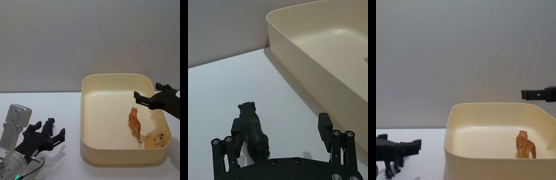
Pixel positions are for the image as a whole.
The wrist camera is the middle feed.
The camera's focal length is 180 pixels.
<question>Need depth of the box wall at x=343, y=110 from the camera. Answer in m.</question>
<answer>0.214 meters</answer>
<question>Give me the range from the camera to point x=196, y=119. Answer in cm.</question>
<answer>24.3 centimeters</answer>
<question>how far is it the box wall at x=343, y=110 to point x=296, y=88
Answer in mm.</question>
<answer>99 millimeters</answer>
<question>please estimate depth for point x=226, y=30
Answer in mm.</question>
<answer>338 millimeters</answer>
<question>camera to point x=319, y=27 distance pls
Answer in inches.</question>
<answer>16.9 inches</answer>
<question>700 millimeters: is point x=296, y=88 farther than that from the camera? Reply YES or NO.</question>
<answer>NO</answer>
